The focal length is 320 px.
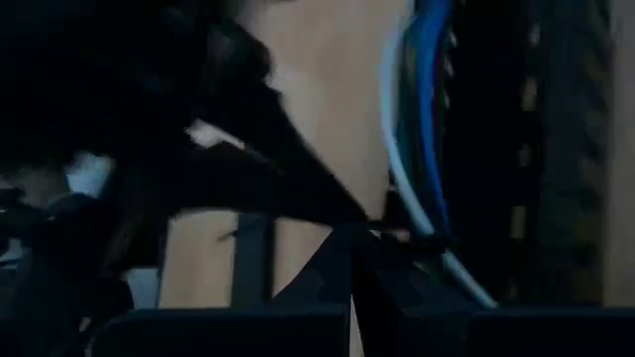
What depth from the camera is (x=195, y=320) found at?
0.04m

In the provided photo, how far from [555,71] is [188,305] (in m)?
0.37

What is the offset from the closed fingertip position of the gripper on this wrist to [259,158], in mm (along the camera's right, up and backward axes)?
(-32, 26, -8)

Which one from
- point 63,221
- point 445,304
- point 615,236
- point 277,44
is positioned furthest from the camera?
point 277,44

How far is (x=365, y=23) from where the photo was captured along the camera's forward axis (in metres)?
0.20

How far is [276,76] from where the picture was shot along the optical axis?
11.00 inches

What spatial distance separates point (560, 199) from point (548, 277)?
2.5 cm

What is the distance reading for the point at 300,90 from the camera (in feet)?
0.80

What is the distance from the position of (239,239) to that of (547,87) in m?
0.24

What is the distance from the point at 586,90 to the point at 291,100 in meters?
0.19

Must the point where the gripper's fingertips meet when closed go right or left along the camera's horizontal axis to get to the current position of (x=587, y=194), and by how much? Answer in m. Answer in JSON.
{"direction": "right", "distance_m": 0.072}

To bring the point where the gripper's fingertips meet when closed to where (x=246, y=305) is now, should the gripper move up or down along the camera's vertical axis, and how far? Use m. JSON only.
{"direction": "down", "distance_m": 0.079}

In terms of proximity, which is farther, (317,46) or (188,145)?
(317,46)

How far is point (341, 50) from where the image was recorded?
0.21 meters

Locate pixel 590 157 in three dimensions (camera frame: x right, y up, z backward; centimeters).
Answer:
(8.4, 0.7, -9.9)

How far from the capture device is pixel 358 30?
0.663 feet

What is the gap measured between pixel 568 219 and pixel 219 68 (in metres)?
0.12

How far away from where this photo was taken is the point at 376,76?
182 millimetres

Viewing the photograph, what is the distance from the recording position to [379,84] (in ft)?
0.59

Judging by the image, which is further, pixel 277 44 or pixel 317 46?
pixel 277 44

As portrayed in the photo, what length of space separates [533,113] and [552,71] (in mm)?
15

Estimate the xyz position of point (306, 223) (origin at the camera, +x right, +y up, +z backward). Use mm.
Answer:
(-8, -29, -210)

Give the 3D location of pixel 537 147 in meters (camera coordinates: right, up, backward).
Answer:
(0.074, 0.011, -0.108)

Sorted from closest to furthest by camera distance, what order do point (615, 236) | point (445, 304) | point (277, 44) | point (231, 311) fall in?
point (231, 311) < point (445, 304) < point (615, 236) < point (277, 44)

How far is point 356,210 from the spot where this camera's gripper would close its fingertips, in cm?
2.7

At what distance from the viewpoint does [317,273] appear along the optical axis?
0.07 meters

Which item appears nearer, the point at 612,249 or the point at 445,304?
the point at 445,304
